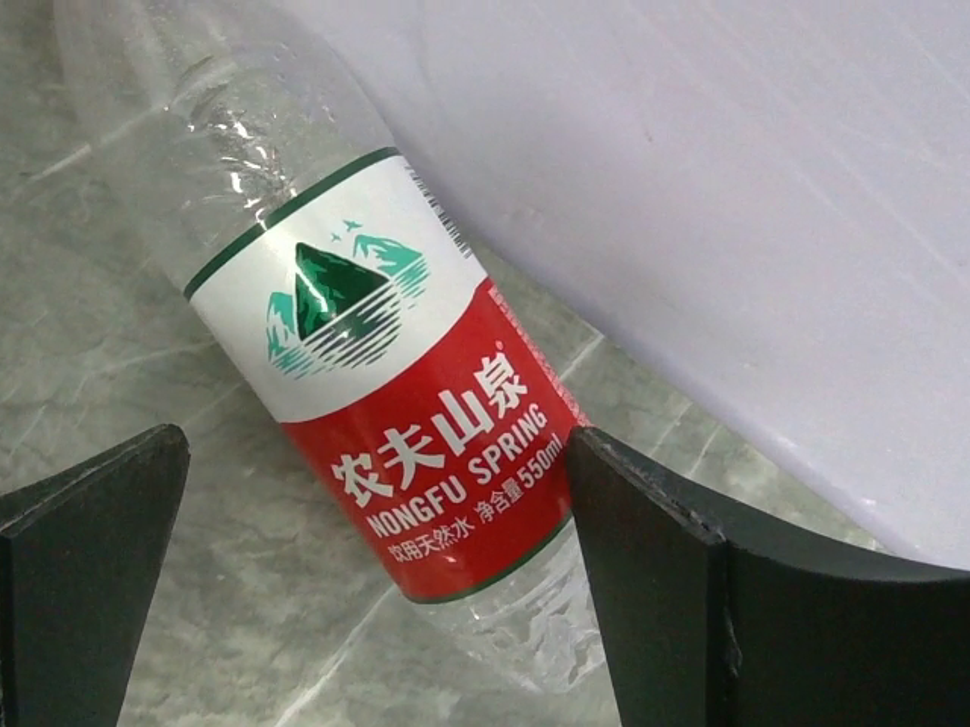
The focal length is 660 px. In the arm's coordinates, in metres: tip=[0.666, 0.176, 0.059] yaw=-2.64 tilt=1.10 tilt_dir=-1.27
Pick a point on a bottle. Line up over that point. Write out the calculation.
Bottle: at (319, 261)
Going straight down, the gripper lands at: (374, 443)
Offset right in the picture ≈ -0.019 m
Offset up in the picture ≈ 0.034 m
Picture right, in the arm's axes = (cos(yaw), sin(yaw)) = (cos(-2.64), sin(-2.64)) = (-0.877, -0.481)
Picture up, in the arm's axes = (-sin(yaw), cos(yaw)) = (0.481, -0.877)
Move = offset right × picture right + offset up × picture up = -0.019 × (-0.877, -0.481) + 0.034 × (0.481, -0.877) = (0.033, -0.021) m
Goal = tip + move = (0.666, 0.176) + (0.033, -0.021) = (0.699, 0.155) m
Length of the move = √(0.033² + (-0.021)²) = 0.039 m
Already lined up (within 0.02 m)? 0.039 ≥ 0.02, so no
